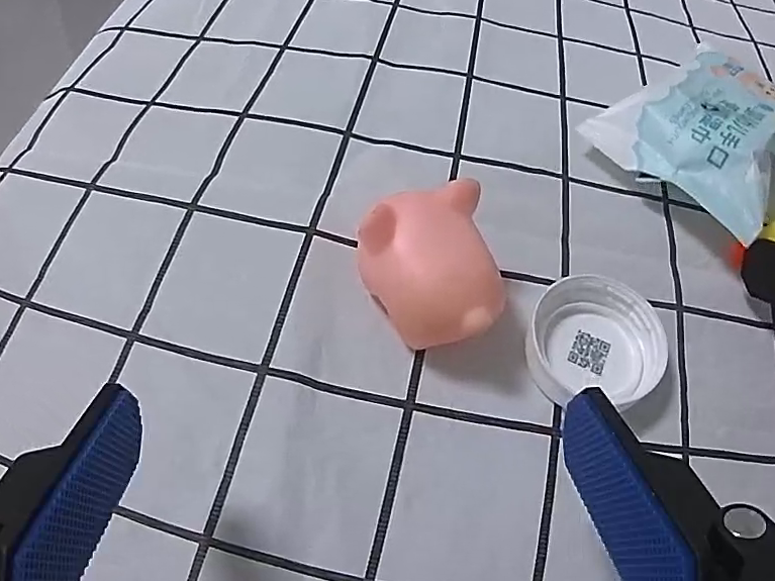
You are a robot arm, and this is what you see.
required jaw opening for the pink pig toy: 0.034 meters
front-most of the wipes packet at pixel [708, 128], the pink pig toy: The pink pig toy
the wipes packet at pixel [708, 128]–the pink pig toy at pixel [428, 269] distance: 0.119 meters
